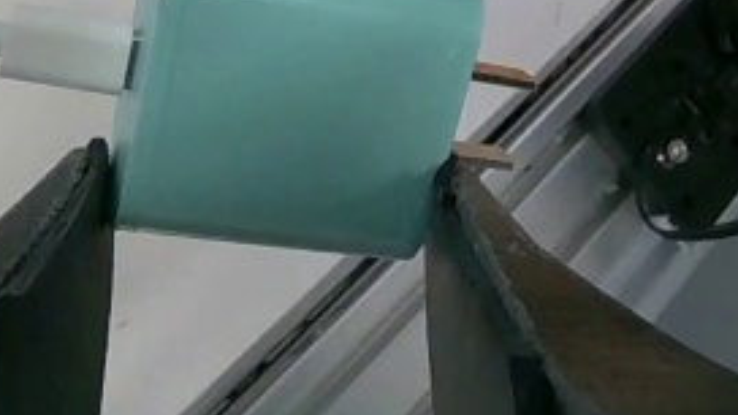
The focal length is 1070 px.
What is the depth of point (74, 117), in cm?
34.5
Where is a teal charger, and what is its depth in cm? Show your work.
Position in the image: (288, 104)
Opposite edges: (133, 61), (458, 126)
Size in pixels = √((458 - 133)² + (126 - 61)²) = 331 px
Actual size ≈ 4.2 cm
Distance from the camera = focal length · actual size / size in pixels = 1070 · 4.2 / 331 = 13.6 cm
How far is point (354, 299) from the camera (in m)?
0.366
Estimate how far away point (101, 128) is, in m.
0.348
